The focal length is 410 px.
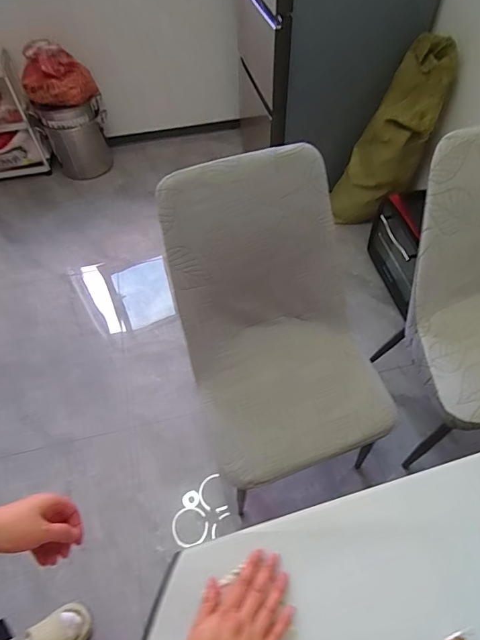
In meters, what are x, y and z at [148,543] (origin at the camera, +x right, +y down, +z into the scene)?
(-0.274, 0.666, 1.227)

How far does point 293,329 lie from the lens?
1095mm

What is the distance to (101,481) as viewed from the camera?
4.364ft

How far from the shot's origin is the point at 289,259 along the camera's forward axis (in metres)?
1.010

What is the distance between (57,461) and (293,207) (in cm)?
110.8

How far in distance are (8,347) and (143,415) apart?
60.5 centimetres

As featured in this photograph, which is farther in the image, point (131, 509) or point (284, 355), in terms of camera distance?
point (131, 509)

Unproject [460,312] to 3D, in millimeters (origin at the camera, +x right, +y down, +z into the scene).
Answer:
(597, -19, 1108)

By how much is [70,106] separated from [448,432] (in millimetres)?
1789

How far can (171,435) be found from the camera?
1.410 m

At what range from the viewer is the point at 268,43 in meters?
2.057

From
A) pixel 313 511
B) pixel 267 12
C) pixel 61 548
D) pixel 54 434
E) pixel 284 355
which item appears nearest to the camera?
pixel 61 548

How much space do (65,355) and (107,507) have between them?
0.579m

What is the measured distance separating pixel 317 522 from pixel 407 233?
4.250ft

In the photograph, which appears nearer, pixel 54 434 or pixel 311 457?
pixel 311 457

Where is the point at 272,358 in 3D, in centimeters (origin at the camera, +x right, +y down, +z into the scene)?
(8.3, 10.0, 106.4)

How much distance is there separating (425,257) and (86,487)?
1.214m

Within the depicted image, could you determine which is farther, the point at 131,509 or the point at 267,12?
the point at 267,12

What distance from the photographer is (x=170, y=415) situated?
1443 millimetres

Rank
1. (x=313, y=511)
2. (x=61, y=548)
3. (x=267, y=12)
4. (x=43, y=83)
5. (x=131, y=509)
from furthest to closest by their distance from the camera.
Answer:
(x=267, y=12) → (x=43, y=83) → (x=131, y=509) → (x=313, y=511) → (x=61, y=548)

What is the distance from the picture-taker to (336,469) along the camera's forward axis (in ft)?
4.405

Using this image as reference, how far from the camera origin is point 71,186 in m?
2.008

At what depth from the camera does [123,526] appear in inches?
49.32
